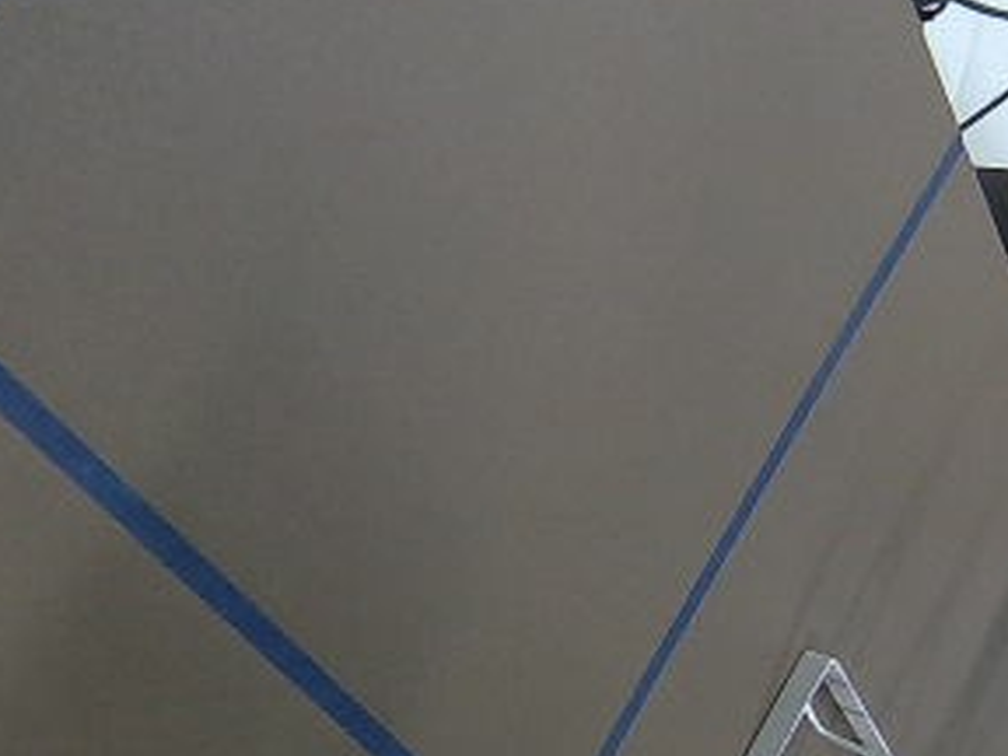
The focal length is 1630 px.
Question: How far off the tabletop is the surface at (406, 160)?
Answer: 0.000 m

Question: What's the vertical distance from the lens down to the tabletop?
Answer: 0.363 m

